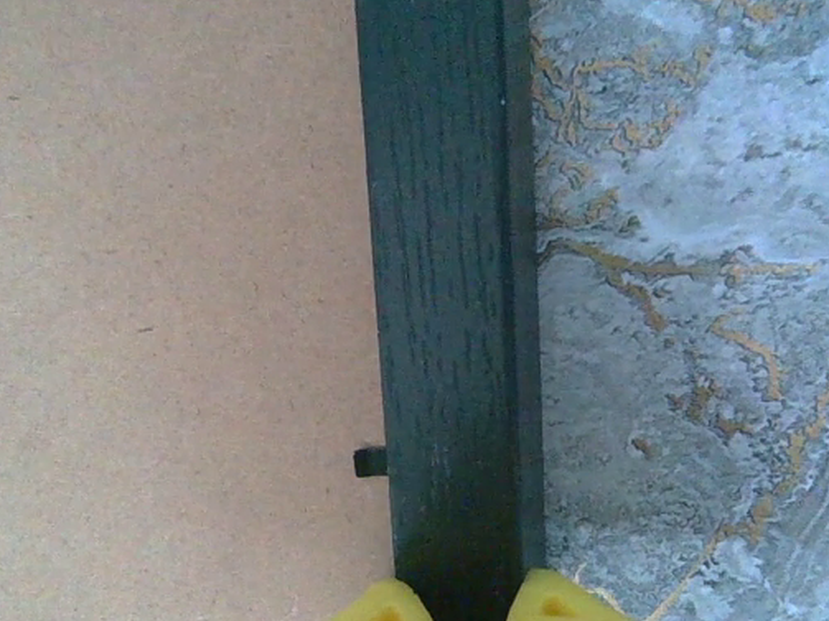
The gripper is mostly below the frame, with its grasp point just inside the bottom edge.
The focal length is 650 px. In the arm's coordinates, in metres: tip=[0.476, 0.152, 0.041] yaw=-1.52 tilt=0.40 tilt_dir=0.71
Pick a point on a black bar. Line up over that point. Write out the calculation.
Black bar: at (444, 43)
Going straight down, the gripper lands at: (496, 557)
Gap right in the picture ≈ -0.001 m
Gap up in the picture ≈ 0.079 m
Picture right, in the arm's axes = (cos(yaw), sin(yaw)) = (cos(-1.52), sin(-1.52)) = (0.051, -0.999)
Picture up, in the arm's axes = (-sin(yaw), cos(yaw)) = (0.999, 0.051)
Move = gap right × picture right + gap up × picture up = -0.001 × (0.051, -0.999) + 0.079 × (0.999, 0.051) = (0.079, 0.005) m
Target = tip + move = (0.476, 0.152) + (0.079, 0.005) = (0.555, 0.157) m
Length of the move = √(0.079² + 0.005²) = 0.079 m
Lined up before moving (within 0.02 m)? 0.079 ≥ 0.02, so no
